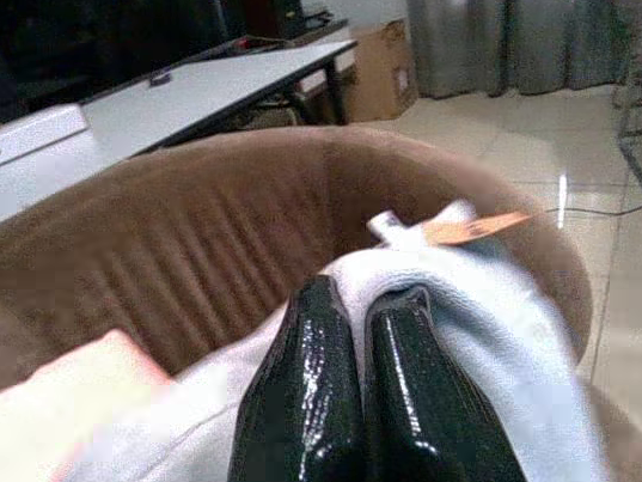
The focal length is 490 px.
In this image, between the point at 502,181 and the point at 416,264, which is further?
the point at 502,181

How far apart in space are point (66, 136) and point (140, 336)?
65.5 cm

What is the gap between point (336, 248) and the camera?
66.4 centimetres

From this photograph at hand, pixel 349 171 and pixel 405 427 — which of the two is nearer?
pixel 405 427

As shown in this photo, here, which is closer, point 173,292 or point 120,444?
point 120,444

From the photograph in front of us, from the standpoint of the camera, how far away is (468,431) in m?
0.062

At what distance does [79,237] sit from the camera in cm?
60.6

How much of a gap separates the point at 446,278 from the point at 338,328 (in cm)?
3.6

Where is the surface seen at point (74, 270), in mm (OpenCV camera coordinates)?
(-303, 37, 590)

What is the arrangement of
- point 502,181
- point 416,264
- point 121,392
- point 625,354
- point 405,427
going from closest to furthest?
point 405,427 → point 416,264 → point 121,392 → point 502,181 → point 625,354

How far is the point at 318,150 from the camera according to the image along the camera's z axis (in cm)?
68.4

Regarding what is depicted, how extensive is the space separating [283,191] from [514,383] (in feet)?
1.920

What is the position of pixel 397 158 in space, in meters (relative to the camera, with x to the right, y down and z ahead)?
(0.099, -0.108, 0.643)

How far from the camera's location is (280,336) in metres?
0.077

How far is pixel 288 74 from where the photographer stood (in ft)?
3.502

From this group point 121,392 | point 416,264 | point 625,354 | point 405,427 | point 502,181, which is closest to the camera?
point 405,427

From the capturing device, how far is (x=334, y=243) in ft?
2.186

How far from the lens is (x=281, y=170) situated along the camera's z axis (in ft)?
2.222

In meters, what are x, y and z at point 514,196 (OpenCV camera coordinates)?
(0.230, -0.052, 0.586)

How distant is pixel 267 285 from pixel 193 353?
0.431 ft

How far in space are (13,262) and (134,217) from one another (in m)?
0.149

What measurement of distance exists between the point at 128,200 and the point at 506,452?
64.6 centimetres

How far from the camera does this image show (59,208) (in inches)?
24.37
